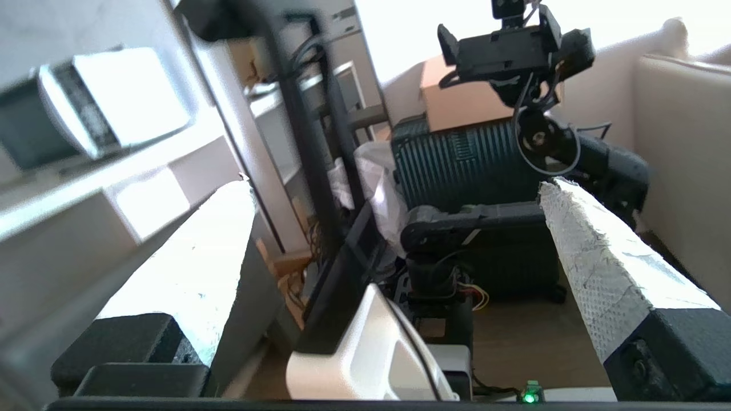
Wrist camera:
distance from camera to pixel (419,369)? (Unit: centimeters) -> Pixel (419,369) sits about 44.3 centimeters away.
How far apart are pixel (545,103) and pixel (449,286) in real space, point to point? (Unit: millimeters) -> approx 362 millimeters
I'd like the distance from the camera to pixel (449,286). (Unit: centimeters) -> Looks like 69.6 centimeters.
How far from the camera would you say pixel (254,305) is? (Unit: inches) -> That's 25.1 inches.
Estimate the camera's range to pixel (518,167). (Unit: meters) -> I'd estimate 1.092 meters.
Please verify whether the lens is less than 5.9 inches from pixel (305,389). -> No
